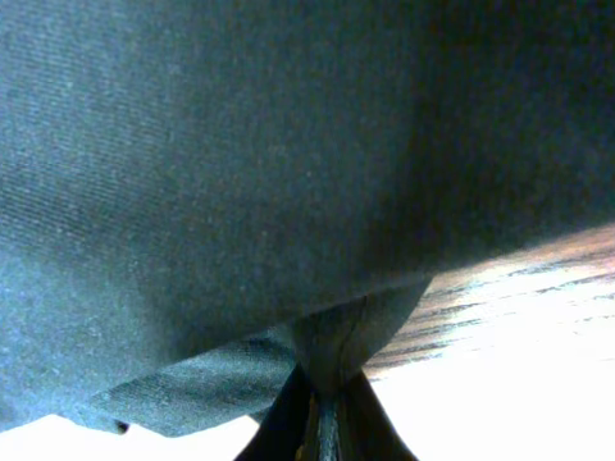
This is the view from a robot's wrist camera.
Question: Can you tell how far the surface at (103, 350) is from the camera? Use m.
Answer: 0.095 metres

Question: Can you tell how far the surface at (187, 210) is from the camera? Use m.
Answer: 0.077 metres

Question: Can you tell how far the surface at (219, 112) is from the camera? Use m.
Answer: 0.070 metres

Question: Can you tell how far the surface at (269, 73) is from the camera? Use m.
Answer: 0.066 metres

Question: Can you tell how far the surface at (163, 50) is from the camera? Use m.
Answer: 0.068 metres

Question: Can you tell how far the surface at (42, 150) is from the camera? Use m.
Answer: 0.080 metres

